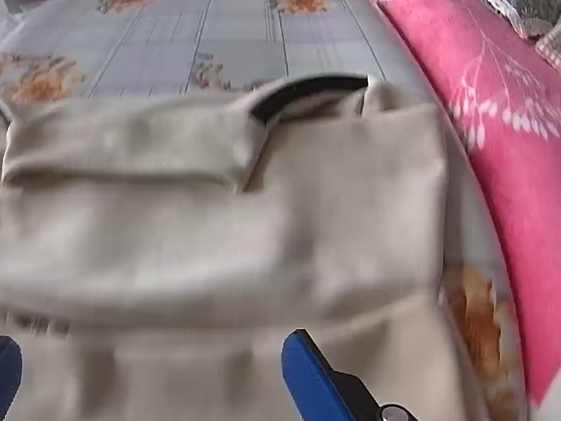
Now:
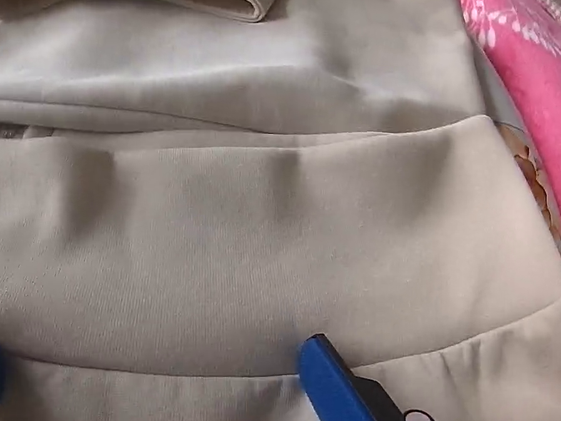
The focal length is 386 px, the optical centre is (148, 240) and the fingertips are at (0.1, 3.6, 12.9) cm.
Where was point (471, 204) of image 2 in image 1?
[399, 384]
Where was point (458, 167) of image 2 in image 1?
[391, 350]
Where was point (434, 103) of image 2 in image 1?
[385, 279]
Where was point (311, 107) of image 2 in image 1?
[266, 310]
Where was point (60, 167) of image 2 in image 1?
[75, 366]
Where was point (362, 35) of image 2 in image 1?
[334, 194]
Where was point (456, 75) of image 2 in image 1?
[418, 229]
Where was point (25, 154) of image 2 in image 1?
[49, 353]
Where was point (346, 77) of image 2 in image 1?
[306, 262]
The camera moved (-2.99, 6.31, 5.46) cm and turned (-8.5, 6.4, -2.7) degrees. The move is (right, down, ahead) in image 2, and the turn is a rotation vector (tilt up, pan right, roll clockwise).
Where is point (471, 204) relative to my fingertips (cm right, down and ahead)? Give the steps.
In image 1: (399, 384)
Lens distortion: too large to triangulate
Depth ≈ 11.6 cm
Right of the camera ≈ 13.2 cm
Down from the camera ≈ -1.4 cm
Offset = (right, down, depth) - fingertips = (13.2, -1.4, 11.6) - (0.1, 3.6, 12.9) = (13.1, -5.0, -1.3) cm
Between the fingers? no
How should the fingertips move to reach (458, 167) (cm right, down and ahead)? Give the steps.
In image 1: (391, 350)
Lens distortion: too large to triangulate
Depth ≈ 12.4 cm
Right of the camera ≈ 13.3 cm
Down from the camera ≈ -3.1 cm
Offset = (right, down, depth) - fingertips = (13.3, -3.1, 12.4) - (0.1, 3.6, 12.9) = (13.2, -6.7, -0.5) cm
Between the fingers? no
